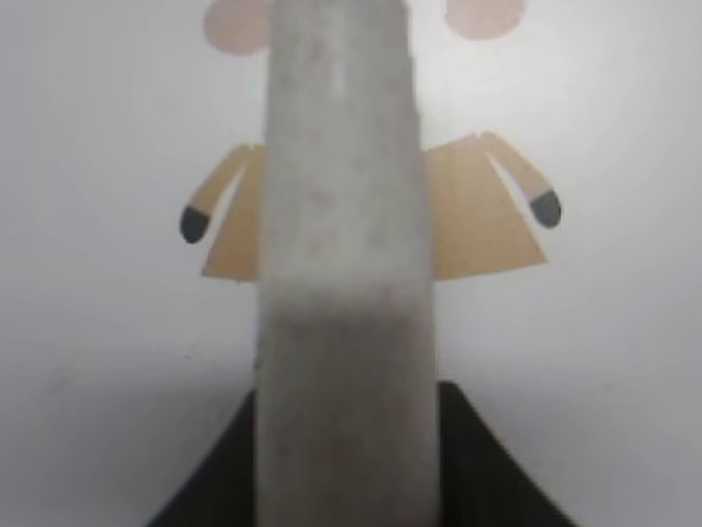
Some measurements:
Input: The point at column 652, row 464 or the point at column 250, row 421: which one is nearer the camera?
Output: the point at column 250, row 421
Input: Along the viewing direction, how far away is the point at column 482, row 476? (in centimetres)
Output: 9.2 centimetres
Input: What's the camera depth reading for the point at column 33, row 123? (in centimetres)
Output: 15.7 centimetres
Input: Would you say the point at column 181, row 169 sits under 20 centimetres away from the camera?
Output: yes
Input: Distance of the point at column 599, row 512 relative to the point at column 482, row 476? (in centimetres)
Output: 6.5 centimetres
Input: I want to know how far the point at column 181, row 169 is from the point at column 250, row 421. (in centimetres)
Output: 6.3 centimetres
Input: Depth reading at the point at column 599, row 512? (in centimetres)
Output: 14.6 centimetres
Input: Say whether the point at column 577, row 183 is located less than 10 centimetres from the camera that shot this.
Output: no
